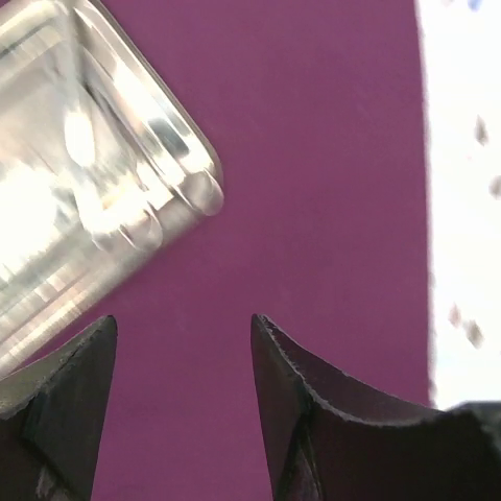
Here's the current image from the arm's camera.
- How far off is the tray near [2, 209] from the hand's fingertips? I need it in cm. Reply in plain English.
- About 16.5 cm.
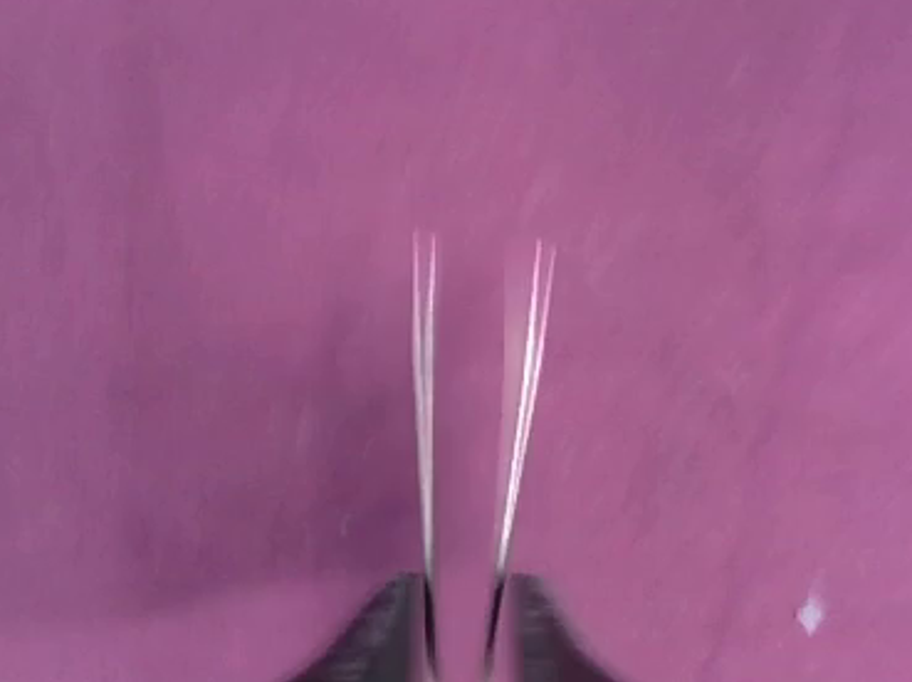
- How far off is the cloth near [898, 198] from the hand's fingertips? I need it in cm. Reply in plain English.
- About 10.2 cm.
